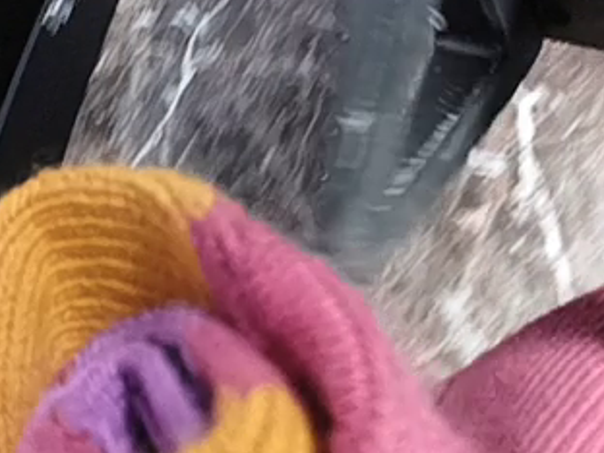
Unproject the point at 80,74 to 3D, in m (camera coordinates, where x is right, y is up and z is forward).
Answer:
(-0.160, 0.106, 0.450)

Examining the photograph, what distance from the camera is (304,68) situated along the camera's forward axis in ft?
1.43

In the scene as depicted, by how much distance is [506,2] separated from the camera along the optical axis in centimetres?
12.5

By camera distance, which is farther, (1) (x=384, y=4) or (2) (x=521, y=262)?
(2) (x=521, y=262)

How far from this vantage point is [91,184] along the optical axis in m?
0.06

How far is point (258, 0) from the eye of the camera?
0.46 m

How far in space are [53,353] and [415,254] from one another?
32.9cm

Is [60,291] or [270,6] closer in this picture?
[60,291]

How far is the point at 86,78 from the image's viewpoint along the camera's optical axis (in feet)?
1.51

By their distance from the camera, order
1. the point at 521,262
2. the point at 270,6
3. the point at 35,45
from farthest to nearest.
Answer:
the point at 270,6, the point at 35,45, the point at 521,262

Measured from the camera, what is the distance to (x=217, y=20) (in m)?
0.46

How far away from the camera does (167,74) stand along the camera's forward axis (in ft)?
1.49

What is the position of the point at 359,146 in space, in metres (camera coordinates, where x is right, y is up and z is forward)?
(0.008, 0.012, 0.098)

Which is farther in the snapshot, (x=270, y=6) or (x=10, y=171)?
(x=270, y=6)

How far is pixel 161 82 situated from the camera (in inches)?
17.86

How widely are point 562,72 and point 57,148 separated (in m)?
0.34

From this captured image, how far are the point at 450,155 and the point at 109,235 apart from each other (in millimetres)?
73

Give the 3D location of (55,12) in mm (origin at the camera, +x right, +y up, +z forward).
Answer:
(-167, 139, 408)

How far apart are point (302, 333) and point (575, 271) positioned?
33.9 centimetres

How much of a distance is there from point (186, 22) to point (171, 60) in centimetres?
3.4

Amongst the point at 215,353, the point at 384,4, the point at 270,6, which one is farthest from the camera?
the point at 270,6

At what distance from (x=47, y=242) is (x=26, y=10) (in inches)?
18.00

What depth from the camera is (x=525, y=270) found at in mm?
365
